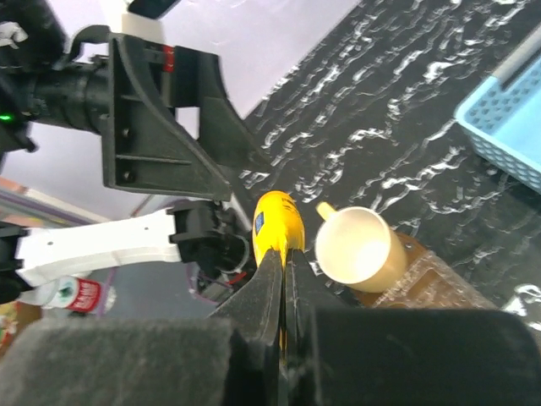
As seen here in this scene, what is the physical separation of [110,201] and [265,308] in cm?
82.7

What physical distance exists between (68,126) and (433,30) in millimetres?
546

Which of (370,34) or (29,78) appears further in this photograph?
(370,34)

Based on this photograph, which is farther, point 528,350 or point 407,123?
point 407,123

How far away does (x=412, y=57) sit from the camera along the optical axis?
579 millimetres

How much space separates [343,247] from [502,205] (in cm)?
20.3

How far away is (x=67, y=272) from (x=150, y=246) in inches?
4.65

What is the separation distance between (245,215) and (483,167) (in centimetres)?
38.4

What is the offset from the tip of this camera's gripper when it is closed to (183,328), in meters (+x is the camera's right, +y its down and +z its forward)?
(-0.014, -0.009, -0.115)

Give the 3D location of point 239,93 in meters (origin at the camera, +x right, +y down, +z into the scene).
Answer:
(-0.064, -0.231, 0.781)

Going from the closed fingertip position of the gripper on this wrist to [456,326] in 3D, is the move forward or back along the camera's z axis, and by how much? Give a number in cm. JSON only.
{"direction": "back", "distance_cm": 11.7}

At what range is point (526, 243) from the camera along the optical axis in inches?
15.26

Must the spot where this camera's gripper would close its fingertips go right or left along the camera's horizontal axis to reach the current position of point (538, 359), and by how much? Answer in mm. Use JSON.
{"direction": "right", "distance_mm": 17}

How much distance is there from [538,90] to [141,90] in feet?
1.533

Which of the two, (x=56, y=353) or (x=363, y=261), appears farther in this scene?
(x=363, y=261)

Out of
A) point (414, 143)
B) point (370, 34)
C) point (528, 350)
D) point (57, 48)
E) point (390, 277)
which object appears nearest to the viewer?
point (528, 350)

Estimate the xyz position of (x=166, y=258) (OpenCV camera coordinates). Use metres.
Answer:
(-0.145, 0.077, 0.519)

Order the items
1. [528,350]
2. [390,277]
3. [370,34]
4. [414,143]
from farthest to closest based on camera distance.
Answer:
[370,34] > [414,143] > [390,277] > [528,350]

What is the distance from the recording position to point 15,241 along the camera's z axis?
1.603ft

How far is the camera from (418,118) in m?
0.528

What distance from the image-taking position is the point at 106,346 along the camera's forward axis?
33mm

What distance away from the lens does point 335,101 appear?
2.099 ft

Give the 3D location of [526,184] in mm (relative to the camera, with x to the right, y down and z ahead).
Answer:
(294, -21, 402)

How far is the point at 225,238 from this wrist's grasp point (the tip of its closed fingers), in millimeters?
387

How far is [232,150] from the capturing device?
1.136 feet

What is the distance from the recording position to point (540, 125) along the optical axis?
1.387 ft

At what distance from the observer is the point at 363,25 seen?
2.209 feet
